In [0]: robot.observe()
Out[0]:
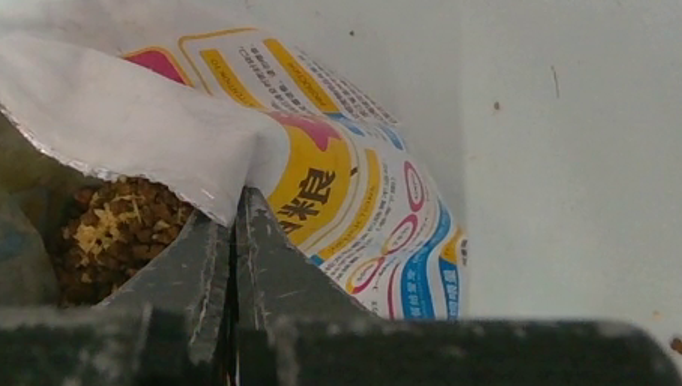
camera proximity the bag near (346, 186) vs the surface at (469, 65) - the bag near (346, 186)
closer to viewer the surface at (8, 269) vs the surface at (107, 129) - the surface at (107, 129)
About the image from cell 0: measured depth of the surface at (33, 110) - 131 mm
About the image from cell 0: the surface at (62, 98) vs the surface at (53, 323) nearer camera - the surface at (53, 323)
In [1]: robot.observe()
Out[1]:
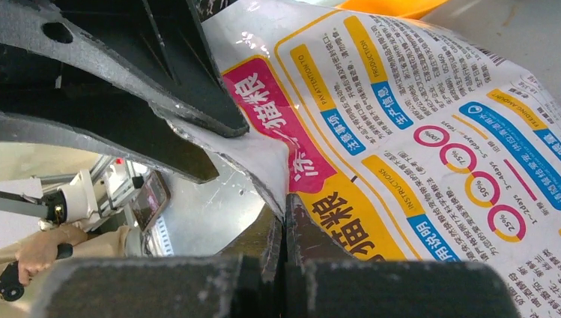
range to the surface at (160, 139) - 165 mm
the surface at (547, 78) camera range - 268 mm
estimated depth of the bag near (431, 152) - 167 mm
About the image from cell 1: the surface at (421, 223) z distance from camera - 153 mm
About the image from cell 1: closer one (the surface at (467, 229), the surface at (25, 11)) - the surface at (25, 11)
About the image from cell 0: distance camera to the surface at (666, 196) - 447 mm
